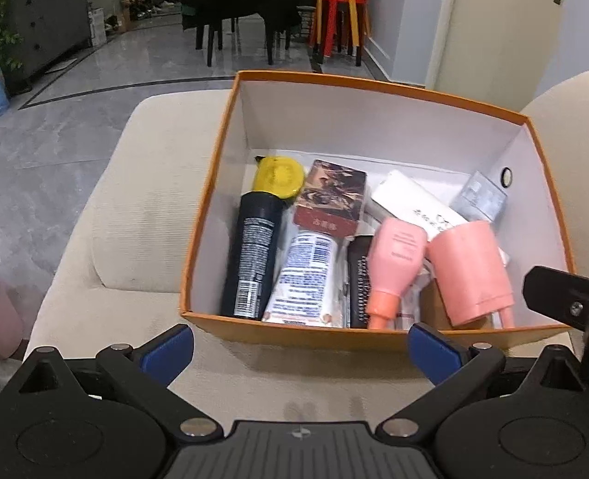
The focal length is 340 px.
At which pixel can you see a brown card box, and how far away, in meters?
(331,201), 0.329 meters

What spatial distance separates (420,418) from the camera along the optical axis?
6.2 centimetres

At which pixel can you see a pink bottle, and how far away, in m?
(394, 262), 0.282 m

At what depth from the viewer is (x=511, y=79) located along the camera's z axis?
1.584 m

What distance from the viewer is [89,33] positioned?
250.7cm

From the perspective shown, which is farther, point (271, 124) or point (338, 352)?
point (271, 124)

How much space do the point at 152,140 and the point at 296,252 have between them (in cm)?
26.4

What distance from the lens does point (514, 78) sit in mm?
1574

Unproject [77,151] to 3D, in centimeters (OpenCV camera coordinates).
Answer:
(-94.0, -38.5, 126.5)

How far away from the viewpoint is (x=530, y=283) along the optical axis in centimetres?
13.1

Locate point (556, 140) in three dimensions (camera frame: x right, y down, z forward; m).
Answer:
(0.392, -0.150, 0.397)

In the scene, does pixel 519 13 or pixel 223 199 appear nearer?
pixel 223 199

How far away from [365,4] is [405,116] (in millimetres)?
2004

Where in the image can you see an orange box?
[373, 337]

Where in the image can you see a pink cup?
[470, 272]

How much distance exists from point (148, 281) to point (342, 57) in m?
2.188

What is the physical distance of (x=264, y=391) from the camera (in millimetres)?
280

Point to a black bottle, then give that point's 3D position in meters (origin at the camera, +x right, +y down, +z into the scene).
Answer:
[255,251], at (-0.036, 0.011, 0.324)

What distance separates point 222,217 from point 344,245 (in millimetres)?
124

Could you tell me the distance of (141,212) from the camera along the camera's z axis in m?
0.389

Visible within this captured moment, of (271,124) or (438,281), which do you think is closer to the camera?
(438,281)

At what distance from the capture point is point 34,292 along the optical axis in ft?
2.538

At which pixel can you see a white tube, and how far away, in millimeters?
[306,276], 307 millimeters
